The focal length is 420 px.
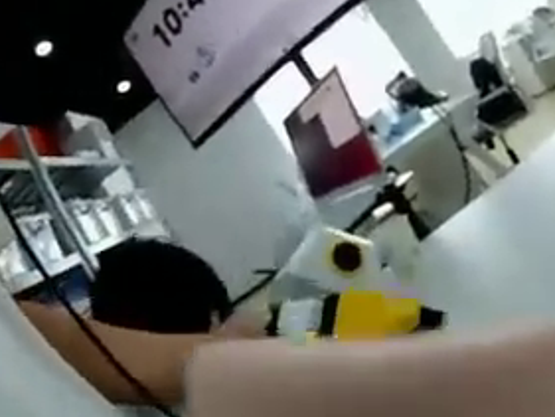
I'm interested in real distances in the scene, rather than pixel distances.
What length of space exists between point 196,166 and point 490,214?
4034mm

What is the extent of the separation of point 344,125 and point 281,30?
0.228 meters

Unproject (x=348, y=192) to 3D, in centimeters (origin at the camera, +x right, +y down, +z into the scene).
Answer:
(15.4, -3.4, 89.6)

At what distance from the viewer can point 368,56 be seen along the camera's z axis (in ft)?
14.393

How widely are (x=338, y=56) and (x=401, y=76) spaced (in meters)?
0.753

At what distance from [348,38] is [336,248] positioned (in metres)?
4.583

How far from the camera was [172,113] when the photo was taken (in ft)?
3.328

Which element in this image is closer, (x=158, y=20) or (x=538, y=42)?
(x=158, y=20)

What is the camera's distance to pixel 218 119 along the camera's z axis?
0.949 meters

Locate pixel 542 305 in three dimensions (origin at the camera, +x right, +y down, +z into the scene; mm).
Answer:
(240, 102, 331)

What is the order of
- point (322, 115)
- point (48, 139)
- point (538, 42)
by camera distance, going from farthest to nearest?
point (538, 42)
point (48, 139)
point (322, 115)

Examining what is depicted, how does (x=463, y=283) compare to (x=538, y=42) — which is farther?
(x=538, y=42)

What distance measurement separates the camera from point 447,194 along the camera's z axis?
251.2 cm

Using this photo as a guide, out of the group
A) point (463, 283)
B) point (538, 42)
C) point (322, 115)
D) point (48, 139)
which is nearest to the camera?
point (463, 283)

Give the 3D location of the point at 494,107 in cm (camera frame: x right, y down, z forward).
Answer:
(121.2, -55.6, 206.6)

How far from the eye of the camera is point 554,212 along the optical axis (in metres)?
0.448

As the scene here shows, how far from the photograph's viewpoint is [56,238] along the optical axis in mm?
1962

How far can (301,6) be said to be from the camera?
70.4 cm

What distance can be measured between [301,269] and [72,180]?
113.04 inches

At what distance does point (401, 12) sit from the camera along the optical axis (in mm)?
4278

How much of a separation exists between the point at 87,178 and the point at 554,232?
121.94 inches

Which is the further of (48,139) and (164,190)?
(164,190)

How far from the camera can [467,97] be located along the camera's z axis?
211.7cm
